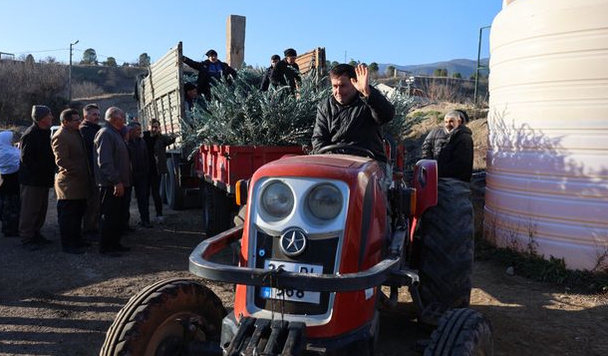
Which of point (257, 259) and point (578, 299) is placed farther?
point (578, 299)

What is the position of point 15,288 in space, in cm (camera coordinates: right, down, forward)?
(-291, 112, 526)

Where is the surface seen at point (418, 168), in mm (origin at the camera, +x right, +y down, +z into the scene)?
(842, -74, 3809)

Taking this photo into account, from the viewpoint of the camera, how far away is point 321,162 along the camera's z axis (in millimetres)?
2741

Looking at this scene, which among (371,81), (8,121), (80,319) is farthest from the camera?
(8,121)

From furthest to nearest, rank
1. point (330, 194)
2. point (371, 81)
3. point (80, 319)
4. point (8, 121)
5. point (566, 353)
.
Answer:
point (8, 121)
point (371, 81)
point (80, 319)
point (566, 353)
point (330, 194)

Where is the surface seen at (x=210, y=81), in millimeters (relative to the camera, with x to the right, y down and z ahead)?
(-1489, -1546, 8296)

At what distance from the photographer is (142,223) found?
26.8 feet

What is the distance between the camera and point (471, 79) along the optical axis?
99.6ft

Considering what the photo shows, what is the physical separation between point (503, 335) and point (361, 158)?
1891 millimetres

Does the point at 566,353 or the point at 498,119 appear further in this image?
the point at 498,119

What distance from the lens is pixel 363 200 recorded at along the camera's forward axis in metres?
2.61

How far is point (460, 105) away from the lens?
44.5 ft

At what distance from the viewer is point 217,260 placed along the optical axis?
20.1 ft

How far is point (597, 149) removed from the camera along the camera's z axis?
4.80 metres

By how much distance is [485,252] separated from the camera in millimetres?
5857

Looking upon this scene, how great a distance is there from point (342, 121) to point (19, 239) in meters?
5.66

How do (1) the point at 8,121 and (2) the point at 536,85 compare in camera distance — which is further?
(1) the point at 8,121

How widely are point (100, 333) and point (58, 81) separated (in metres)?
36.4

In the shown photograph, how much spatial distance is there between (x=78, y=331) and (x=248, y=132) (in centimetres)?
263

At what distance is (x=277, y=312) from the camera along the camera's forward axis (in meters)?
2.55

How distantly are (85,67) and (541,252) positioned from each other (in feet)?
214

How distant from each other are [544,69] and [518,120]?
579 mm
